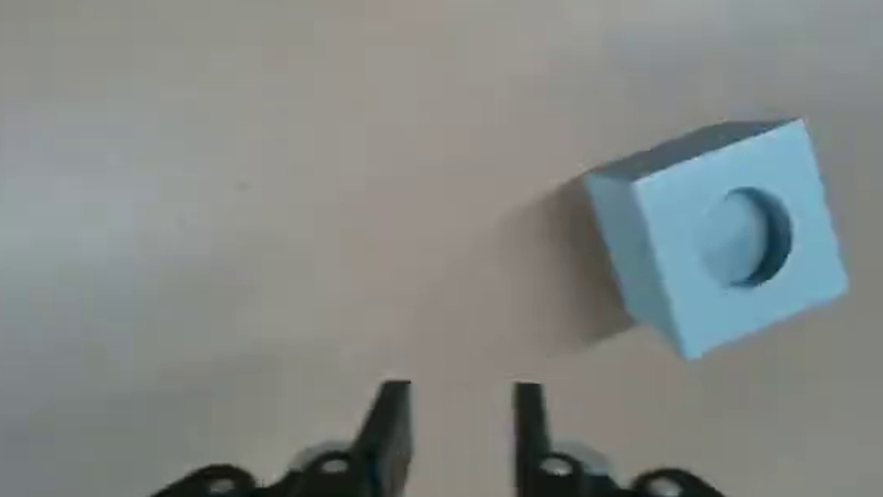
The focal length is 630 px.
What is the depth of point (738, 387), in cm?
39.5
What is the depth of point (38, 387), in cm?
34.4
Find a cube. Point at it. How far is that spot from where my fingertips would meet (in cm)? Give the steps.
Where the fingertips would meet: pixel (464, 415), depth ≈ 15.6 cm
Cube: pixel (715, 222), depth ≈ 31.1 cm
Forward = object depth − fingertip depth = 31.1 − 15.6 = 15.5 cm
Right of the fingertips ≈ 11.6 cm
Down from the fingertips ≈ -4.5 cm
Total distance = √(forward² + right² + down²) = √(15.5² + 11.6² + (-4.5)²) = 19.9 cm
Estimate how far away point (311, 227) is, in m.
0.349
